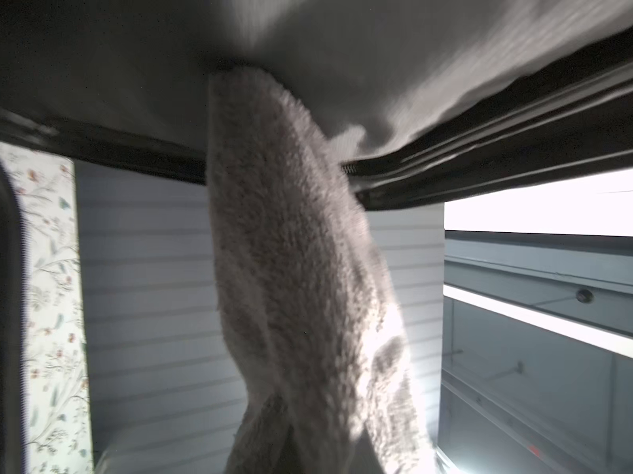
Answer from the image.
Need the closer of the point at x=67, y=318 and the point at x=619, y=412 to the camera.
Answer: point at x=67, y=318
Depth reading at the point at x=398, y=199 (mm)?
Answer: 256
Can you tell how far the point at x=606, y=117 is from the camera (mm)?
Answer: 111
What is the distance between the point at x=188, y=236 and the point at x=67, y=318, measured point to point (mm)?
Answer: 239
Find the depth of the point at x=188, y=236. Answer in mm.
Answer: 617
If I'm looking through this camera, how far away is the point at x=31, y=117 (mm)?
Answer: 190
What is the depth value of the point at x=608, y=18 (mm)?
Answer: 80
